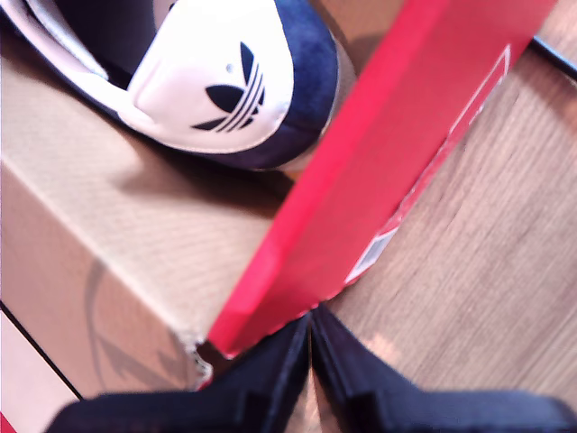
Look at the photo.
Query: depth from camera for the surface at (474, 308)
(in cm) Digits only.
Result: 17.1
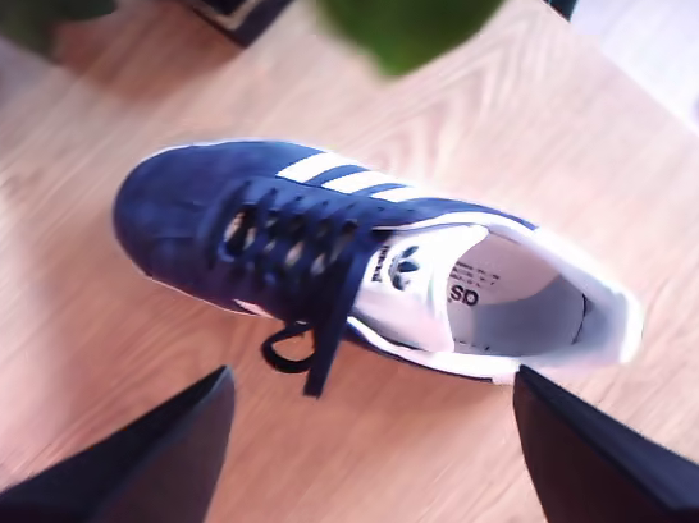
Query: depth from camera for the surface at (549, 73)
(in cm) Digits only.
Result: 34.1
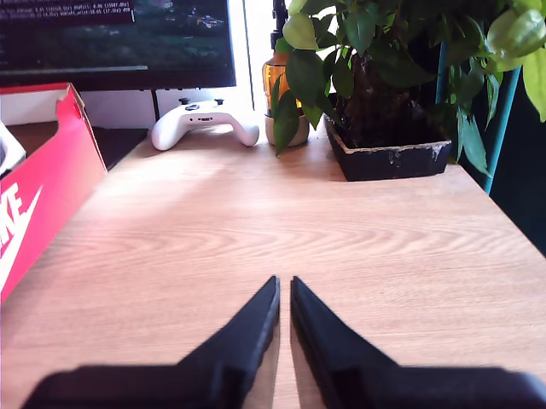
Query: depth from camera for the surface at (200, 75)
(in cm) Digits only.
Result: 43.6
